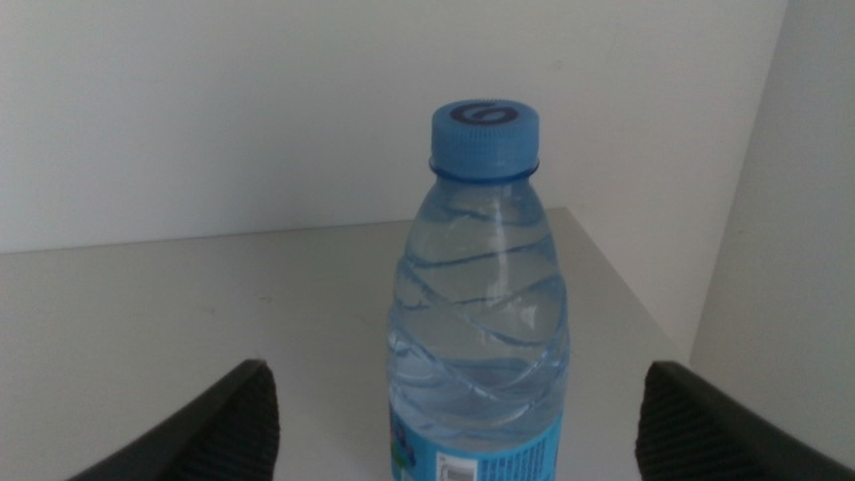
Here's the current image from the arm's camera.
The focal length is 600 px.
Needed: the hand-frame displacement taking the fingertips to the blue cap. Roughly is fine. right 9 mm / up 41 mm / forward 69 mm
Give me the side offset to the bottle, measured from the fingertips. Roughly is fine. right 10 mm
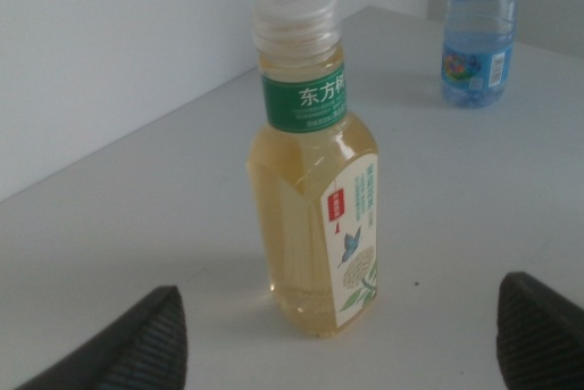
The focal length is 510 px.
Needed: the hand-frame displacement taking the fingertips to the bottle @ <314, 151>. Roughly is fine. left 11 mm / up 1 mm / forward 128 mm
